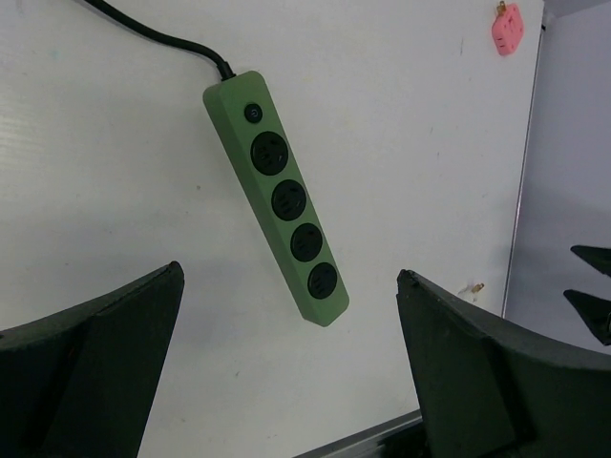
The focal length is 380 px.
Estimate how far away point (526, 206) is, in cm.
73.8
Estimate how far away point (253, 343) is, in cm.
36.2
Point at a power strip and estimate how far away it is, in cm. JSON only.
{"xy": [239, 104], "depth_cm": 29.5}
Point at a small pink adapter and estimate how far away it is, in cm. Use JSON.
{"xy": [508, 28], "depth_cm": 56.6}
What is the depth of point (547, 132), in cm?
71.4
